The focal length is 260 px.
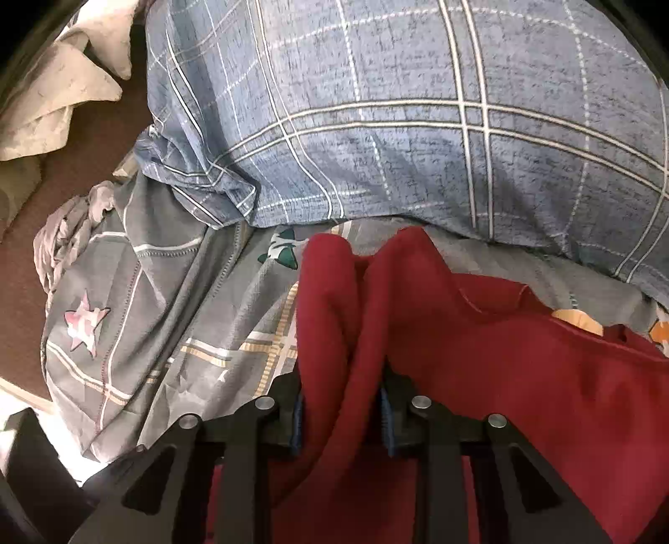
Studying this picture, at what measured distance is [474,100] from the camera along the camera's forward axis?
0.363 ft

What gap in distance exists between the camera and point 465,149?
0.137m

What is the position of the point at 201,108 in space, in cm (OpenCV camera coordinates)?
(-15.5, -19.9, 20.9)

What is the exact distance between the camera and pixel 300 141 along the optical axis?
0.195 meters

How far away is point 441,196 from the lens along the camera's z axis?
0.176 m

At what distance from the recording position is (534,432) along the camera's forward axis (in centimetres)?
8.6

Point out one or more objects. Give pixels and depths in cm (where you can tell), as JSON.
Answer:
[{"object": "red garment", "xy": [502, 377], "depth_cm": 10.9}, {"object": "pink star", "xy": [84, 322]}, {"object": "pale crumpled cloth", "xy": [54, 96]}, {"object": "blue plaid pillow", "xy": [418, 126], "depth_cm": 14.2}]

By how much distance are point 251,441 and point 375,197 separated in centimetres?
19.9

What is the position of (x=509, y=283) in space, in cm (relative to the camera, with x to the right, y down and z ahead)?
(10.9, -0.1, 14.1)

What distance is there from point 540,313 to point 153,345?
36.4cm

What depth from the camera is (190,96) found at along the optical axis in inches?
7.65

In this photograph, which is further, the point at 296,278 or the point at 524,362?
the point at 296,278

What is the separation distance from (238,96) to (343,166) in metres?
0.142

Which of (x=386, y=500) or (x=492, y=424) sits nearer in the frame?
(x=492, y=424)

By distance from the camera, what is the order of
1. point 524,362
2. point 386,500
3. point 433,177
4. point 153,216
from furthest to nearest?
point 153,216 > point 433,177 > point 524,362 > point 386,500

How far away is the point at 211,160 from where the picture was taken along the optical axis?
24.9 centimetres

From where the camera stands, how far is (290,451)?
0.210 ft

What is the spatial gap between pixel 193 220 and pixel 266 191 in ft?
0.326
